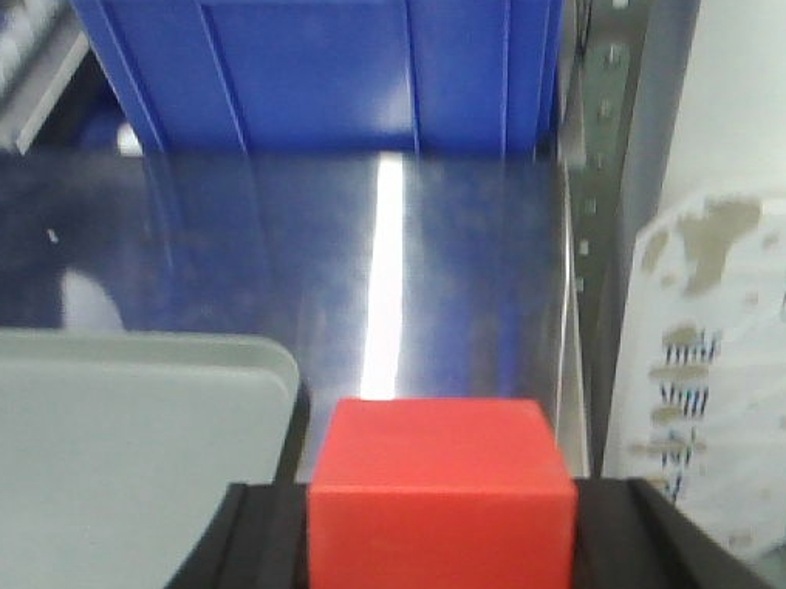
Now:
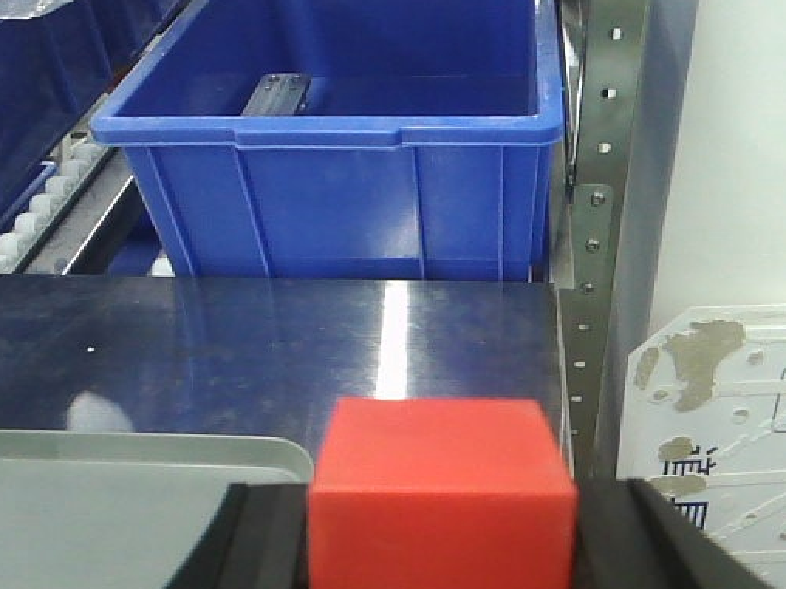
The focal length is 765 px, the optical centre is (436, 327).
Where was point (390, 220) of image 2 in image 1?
[380, 84]
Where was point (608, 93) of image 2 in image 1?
out of view
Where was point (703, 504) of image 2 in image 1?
[704, 393]
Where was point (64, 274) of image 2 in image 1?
[22, 149]
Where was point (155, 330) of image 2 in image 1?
[123, 214]
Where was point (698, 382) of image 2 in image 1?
[708, 266]
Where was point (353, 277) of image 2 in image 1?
[340, 150]
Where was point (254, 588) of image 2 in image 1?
on the gripper
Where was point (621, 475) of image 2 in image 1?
[622, 361]
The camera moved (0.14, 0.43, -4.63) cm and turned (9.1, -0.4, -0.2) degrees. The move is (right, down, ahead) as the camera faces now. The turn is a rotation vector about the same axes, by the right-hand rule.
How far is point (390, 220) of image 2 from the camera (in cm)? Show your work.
Same point in image 1: (380, 84)
Lens distortion: small
Corrected for the turn = (380, 84) rotated by (-9.1, 0.4, 0.2) degrees = (388, 212)
Shift in y = 212 − 220 = -8 px, too small to triangulate
Estimated depth ≈ 61.1 cm
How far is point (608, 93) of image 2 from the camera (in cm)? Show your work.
Same point in image 1: out of view, so can't triangulate
Estimated depth ≈ 66.7 cm
